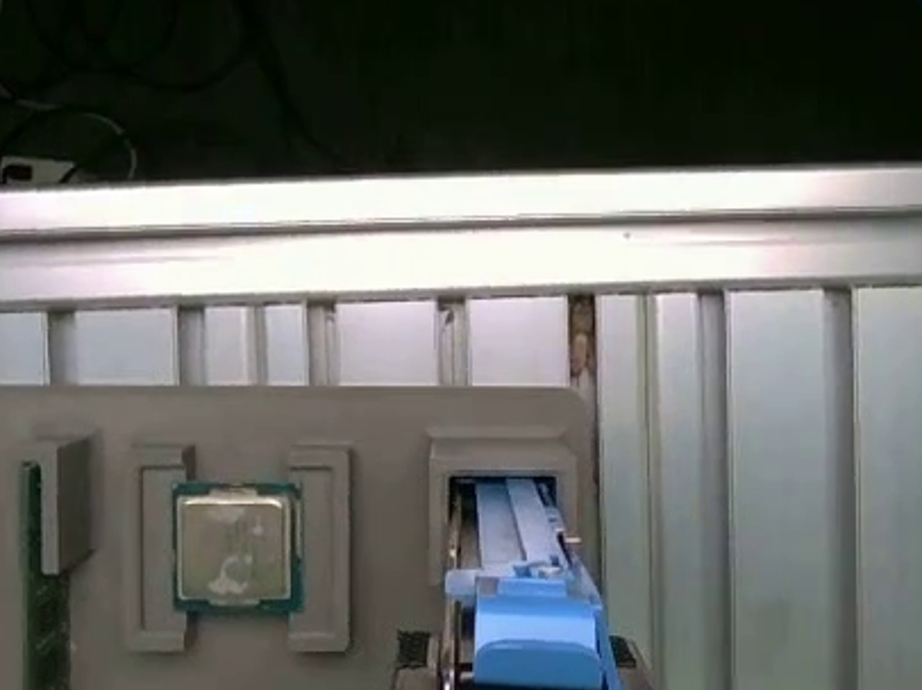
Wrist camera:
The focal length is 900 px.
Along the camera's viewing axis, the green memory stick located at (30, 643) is 10 inches out.
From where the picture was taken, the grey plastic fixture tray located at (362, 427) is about 11 inches away.
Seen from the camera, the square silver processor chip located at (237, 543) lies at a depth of 10 inches.
